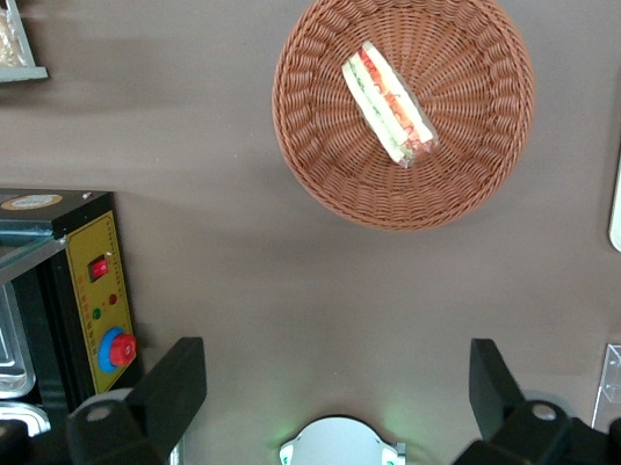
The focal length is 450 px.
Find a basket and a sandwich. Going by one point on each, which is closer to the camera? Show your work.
Basket: at (464, 189), depth ≈ 55.1 cm
Sandwich: at (389, 106), depth ≈ 46.4 cm
Comparison: 46.4 < 55.1
Answer: sandwich
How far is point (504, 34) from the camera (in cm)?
47.6
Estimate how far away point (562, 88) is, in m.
0.549
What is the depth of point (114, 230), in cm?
60.6
